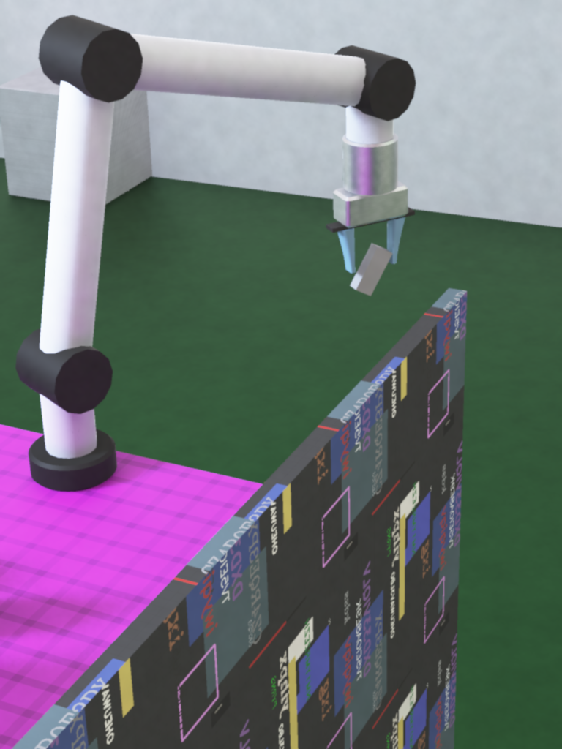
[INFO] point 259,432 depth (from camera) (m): 3.3
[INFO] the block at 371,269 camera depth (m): 2.1
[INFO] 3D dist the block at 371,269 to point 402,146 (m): 2.4
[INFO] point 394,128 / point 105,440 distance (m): 2.7
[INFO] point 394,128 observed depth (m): 4.4
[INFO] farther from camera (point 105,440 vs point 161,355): point 161,355
